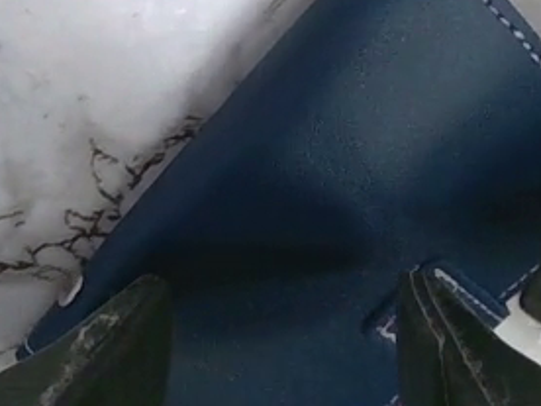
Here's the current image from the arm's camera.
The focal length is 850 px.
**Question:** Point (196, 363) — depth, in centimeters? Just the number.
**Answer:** 16

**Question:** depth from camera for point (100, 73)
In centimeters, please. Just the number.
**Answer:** 14

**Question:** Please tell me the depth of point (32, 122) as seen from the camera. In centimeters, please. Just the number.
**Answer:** 14

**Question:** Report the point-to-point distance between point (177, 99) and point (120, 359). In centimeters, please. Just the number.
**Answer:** 6

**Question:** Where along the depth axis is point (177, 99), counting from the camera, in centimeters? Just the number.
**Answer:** 15

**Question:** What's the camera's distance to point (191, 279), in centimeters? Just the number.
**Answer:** 15

